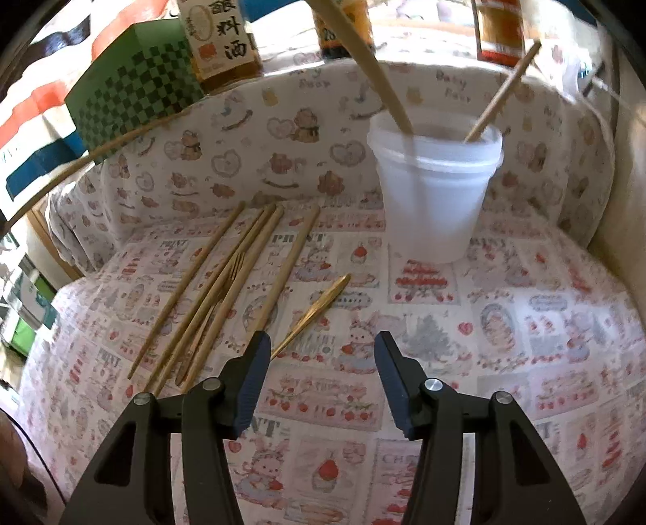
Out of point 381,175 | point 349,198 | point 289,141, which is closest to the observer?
point 381,175

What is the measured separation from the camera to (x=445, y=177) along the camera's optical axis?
0.398ft

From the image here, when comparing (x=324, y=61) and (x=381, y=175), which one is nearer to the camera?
(x=381, y=175)

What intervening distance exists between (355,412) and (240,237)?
7.87 inches

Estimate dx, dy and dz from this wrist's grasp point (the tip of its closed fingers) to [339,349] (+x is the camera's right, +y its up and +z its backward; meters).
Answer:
(0.009, -0.013, -0.024)

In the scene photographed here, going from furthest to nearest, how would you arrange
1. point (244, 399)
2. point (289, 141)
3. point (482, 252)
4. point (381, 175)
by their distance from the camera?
point (289, 141), point (482, 252), point (381, 175), point (244, 399)

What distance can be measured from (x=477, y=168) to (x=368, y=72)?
0.267ft

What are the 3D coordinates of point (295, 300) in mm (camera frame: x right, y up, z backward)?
(-21, -21, -186)

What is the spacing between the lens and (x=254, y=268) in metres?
0.218

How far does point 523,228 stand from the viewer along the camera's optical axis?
0.628ft

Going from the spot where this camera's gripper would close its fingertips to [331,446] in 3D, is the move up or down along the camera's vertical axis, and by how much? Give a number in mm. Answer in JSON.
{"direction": "down", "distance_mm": 60}

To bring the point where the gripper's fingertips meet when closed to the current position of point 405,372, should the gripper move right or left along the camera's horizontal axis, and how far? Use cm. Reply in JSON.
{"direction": "right", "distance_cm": 3.0}

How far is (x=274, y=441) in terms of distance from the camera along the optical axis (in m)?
0.119

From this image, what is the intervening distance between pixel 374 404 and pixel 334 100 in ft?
0.786

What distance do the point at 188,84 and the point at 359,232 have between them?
26.0 centimetres

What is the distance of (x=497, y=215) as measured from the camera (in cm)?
21.1

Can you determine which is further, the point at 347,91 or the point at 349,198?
the point at 349,198

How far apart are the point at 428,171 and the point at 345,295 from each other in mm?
103

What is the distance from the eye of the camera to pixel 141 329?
19.1cm

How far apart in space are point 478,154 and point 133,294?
0.343 m

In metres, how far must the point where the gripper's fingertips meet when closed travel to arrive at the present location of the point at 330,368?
0.029

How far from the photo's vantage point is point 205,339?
171mm

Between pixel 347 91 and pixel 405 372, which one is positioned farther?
pixel 347 91

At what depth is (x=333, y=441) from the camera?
0.115 metres

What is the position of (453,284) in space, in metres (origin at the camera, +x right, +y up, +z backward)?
(0.098, -0.009, -0.169)

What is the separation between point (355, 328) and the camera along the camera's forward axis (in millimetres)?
162

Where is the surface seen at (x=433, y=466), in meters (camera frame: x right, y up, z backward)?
(0.027, -0.047, -0.042)
